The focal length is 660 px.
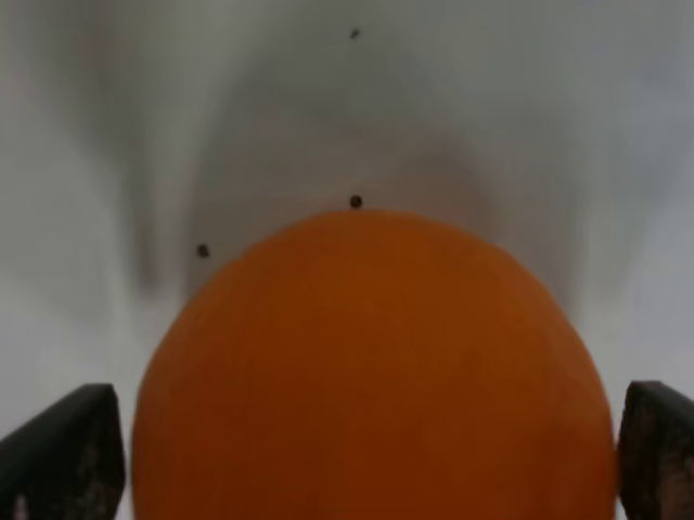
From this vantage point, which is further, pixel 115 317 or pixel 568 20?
pixel 115 317

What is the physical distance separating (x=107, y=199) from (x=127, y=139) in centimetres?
1.4

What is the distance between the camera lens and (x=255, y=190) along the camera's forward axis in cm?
13.8

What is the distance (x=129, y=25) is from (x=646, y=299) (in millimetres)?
123

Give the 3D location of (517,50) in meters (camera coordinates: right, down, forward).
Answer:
(0.033, -0.041, 0.129)

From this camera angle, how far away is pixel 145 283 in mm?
145

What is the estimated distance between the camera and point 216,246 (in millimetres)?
143

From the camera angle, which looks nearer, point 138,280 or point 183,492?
point 183,492

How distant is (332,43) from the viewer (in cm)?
12.7

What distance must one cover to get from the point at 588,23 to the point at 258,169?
0.231 feet

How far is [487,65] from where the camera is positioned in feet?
0.425

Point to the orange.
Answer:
(374, 374)

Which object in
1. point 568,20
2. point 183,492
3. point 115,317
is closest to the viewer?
point 183,492

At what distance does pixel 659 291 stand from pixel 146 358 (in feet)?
0.383

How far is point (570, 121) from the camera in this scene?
0.440ft

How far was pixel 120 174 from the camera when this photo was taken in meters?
0.137

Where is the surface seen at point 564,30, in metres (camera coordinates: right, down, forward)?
(0.041, -0.044, 0.128)

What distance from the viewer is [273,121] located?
133mm
